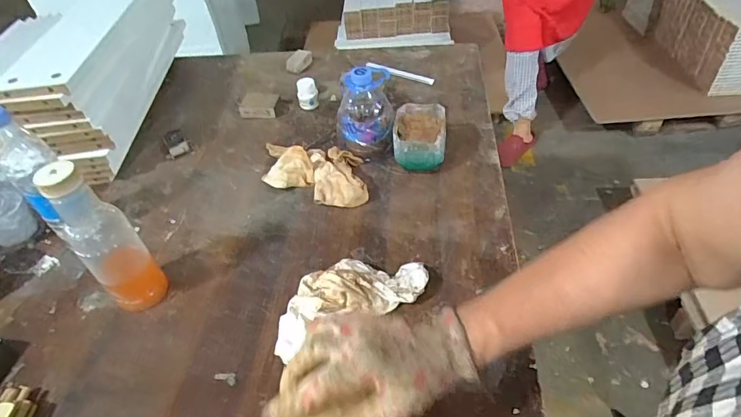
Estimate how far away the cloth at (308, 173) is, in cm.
70.2
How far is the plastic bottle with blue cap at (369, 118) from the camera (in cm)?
71.2
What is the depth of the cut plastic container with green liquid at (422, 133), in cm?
70.3
